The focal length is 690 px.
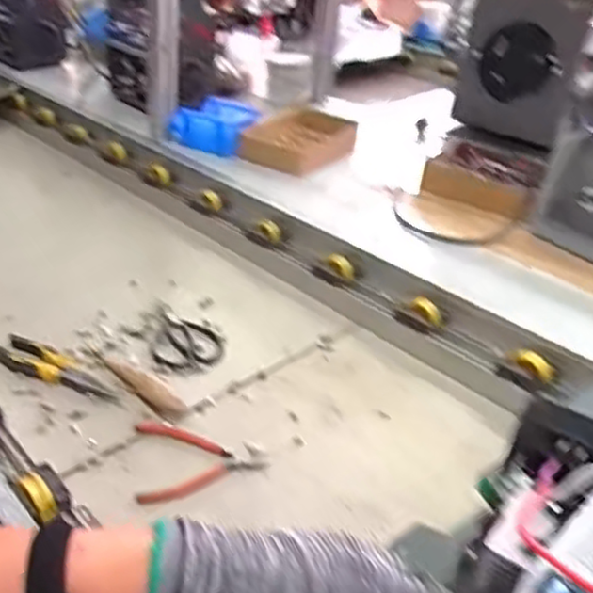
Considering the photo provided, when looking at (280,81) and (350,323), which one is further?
(280,81)

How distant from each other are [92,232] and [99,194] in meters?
0.134

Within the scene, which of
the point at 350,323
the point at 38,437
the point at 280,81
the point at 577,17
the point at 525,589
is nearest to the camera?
the point at 525,589

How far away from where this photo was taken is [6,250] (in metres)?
1.617

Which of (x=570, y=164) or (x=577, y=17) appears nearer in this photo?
(x=570, y=164)

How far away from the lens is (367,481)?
0.766 metres

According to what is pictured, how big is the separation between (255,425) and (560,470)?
394 millimetres

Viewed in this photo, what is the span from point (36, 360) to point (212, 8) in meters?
1.537

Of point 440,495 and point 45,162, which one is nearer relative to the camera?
point 440,495

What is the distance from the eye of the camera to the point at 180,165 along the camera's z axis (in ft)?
4.189

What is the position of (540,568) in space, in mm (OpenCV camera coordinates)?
(127, 146, 397)

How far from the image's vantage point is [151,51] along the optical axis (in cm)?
139.9

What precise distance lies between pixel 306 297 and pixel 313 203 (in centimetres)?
20.6

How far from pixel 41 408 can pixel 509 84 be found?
1126 millimetres

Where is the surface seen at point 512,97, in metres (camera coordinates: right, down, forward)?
(0.411, -0.390, 1.471)

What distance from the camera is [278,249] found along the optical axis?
1098mm

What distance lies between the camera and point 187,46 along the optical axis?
1.565 metres

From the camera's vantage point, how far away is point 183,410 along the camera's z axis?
0.804 m

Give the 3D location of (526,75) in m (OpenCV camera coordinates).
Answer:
(0.429, -0.424, 1.447)

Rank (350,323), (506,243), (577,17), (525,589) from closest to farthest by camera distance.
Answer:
(525,589) < (350,323) < (506,243) < (577,17)

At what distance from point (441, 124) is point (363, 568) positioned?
4.159 ft

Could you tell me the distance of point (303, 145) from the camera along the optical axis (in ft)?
4.377

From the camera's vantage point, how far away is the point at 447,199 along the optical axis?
1.189 meters
